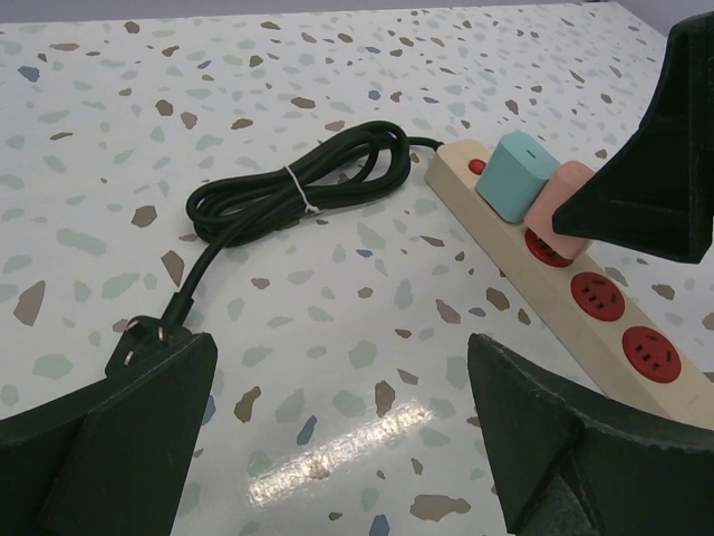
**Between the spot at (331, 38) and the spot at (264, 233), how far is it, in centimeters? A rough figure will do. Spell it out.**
Twenty-eight centimetres.

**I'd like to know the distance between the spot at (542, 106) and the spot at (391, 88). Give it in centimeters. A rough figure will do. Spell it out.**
Seventeen centimetres.

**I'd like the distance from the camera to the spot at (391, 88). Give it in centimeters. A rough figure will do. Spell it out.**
Forty-two centimetres.

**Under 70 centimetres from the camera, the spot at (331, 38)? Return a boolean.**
True

